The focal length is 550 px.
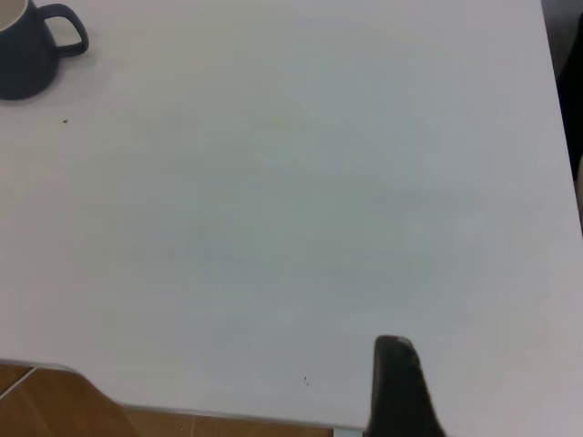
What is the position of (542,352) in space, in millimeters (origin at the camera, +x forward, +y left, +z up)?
(483, -221, -112)

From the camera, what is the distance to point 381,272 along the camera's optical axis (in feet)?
1.68

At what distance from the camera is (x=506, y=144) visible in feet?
1.91

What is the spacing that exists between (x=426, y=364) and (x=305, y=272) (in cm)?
13.2

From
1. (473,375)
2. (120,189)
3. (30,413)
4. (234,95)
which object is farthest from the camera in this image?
(30,413)

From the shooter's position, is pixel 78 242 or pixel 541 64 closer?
pixel 78 242

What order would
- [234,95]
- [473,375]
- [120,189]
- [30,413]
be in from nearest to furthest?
[473,375]
[120,189]
[234,95]
[30,413]

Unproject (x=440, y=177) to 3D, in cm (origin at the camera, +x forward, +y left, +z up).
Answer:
(56.2, -15.5, 4.6)

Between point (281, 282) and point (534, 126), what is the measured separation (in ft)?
1.06

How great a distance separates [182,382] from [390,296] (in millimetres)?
197

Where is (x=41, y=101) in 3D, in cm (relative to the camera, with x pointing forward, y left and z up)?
(59.3, 26.0, 12.9)

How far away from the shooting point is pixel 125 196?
21.39 inches

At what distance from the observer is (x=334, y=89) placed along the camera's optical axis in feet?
2.00

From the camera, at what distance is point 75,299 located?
0.49 meters

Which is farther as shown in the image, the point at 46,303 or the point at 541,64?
the point at 541,64

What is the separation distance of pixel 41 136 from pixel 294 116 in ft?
0.86

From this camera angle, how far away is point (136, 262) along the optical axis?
1.681 ft

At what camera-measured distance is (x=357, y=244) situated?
526 millimetres

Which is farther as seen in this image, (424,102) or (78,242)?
(424,102)

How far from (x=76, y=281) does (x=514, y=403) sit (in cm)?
39.2

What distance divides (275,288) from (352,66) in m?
0.28

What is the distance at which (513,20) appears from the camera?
663 mm

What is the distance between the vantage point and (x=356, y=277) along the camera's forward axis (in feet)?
1.68
